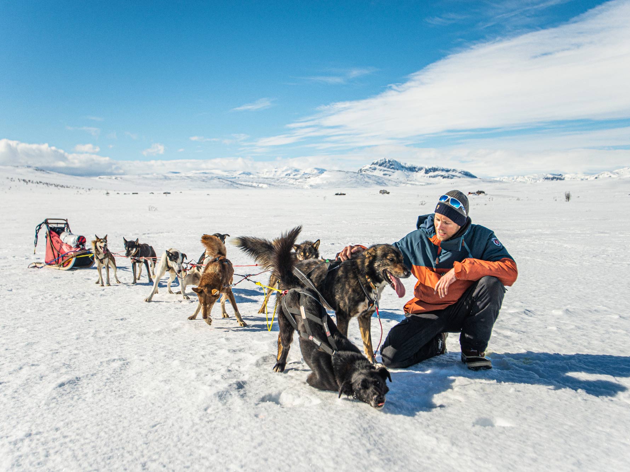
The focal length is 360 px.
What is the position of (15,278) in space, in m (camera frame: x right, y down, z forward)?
(-5.01, 0.72, 6.24)

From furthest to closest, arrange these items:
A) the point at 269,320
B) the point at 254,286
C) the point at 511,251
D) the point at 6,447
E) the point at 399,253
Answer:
the point at 511,251, the point at 254,286, the point at 269,320, the point at 399,253, the point at 6,447

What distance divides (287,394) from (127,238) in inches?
416

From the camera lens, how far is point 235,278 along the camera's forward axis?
23.6 ft

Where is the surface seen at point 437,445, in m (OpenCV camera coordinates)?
(0.64, 1.09, 1.85)

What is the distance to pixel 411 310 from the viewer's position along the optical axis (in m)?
3.07

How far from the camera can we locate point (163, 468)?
67.6 inches

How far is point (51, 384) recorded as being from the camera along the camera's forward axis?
258 cm

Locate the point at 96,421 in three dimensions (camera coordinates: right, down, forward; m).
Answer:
(-1.25, 1.06, 2.11)

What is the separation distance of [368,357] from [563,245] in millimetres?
8599

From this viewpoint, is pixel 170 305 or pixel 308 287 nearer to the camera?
pixel 308 287

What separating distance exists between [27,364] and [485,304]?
360 cm

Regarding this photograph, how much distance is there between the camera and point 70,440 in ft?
6.36

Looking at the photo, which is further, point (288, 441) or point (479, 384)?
point (479, 384)

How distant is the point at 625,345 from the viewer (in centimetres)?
310

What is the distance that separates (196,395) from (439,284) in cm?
188

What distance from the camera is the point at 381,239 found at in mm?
10377

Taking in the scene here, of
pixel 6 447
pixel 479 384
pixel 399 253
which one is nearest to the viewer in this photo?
pixel 6 447

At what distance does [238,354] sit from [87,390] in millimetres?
1083

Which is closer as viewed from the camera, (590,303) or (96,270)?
(590,303)

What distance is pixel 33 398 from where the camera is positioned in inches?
93.8

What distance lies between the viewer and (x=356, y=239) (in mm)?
10546

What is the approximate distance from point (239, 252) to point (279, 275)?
254 inches
